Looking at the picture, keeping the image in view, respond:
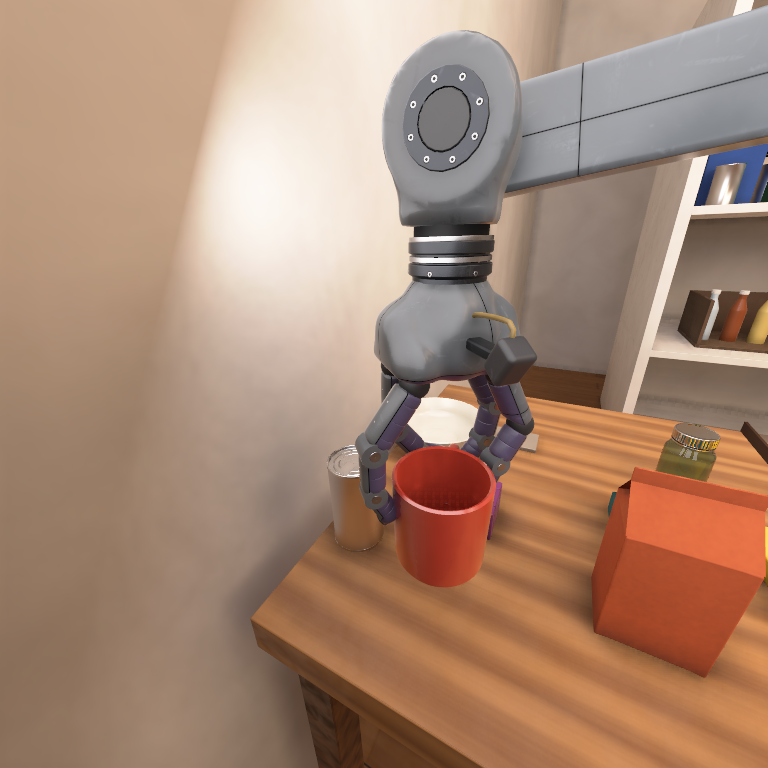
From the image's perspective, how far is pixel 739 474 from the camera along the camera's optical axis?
21.95 inches

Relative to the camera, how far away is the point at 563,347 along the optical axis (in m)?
3.056

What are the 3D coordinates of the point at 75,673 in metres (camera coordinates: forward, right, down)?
(0.297, -0.269, 0.253)

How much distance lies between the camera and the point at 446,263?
0.221 m

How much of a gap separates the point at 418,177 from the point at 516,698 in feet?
1.375

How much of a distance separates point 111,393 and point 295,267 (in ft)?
0.856

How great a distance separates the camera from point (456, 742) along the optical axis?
0.892 ft

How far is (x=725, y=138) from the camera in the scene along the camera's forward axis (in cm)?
20.7

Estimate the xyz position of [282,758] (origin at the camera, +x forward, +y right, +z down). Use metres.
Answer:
(0.625, -0.187, 0.689)

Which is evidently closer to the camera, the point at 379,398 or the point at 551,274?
the point at 379,398

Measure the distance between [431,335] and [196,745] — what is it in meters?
0.600

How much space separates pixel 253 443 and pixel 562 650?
402mm

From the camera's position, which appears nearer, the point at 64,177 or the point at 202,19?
the point at 64,177

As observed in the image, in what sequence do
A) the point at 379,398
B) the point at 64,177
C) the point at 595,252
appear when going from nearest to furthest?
the point at 64,177
the point at 379,398
the point at 595,252

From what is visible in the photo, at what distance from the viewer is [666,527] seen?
285 millimetres

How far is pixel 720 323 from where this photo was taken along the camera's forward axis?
5.862 ft

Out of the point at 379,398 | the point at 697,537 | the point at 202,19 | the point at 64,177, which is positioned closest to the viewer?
the point at 64,177

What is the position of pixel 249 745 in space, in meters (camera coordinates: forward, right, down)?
(0.532, -0.210, 0.565)

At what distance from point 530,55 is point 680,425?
1982mm

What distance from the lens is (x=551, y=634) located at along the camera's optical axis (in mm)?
343

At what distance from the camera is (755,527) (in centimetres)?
26.6
